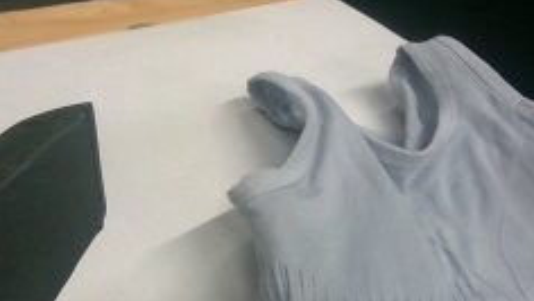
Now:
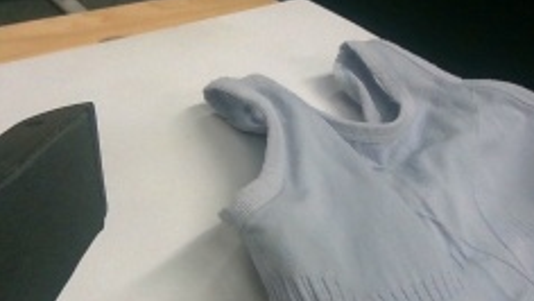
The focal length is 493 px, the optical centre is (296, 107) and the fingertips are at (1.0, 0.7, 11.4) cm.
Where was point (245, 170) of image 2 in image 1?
[271, 163]
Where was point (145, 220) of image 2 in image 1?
[172, 202]
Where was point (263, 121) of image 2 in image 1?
[301, 118]
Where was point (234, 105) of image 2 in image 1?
[276, 101]
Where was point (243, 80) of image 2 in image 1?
[289, 77]
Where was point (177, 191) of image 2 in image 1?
[206, 177]
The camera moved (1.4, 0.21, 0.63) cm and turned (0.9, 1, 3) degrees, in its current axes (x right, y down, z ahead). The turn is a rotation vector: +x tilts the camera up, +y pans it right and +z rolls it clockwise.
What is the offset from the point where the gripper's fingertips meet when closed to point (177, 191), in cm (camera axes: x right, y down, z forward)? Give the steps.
Match in image 1: (206, 177)
Lens distortion: small
With the camera's turn undone = (206, 177) rotated by (-0.9, -1, -3) degrees = (201, 190)
Disparity in x = 201 − 177 = 24 px
Pixels from centre = 201 − 296 = -95 px
Depth = (focal length × move right − pixels from centre × move ahead) / disparity = (493 × 1.4 − (-95) × 0.63) / 24 = (690.2 − (-59.85)) / 24 = 750.05 / 24 = 31.3 cm
Right of the camera = (x − centre x) × depth / focal length = (177 − 296) × 31.3 / 493 = -7.6 cm
Down from the camera = (y − centre y) × depth / focal length = (191 − 107) × 31.3 / 493 = 5.3 cm
From the fingertips = (right, down, depth) − fingertips = (-7.6, 5.3, 31.3) − (1.0, 0.7, 11.4) = (-8.6, 4.6, 19.9) cm
Would closing now pinch that exact spot? no
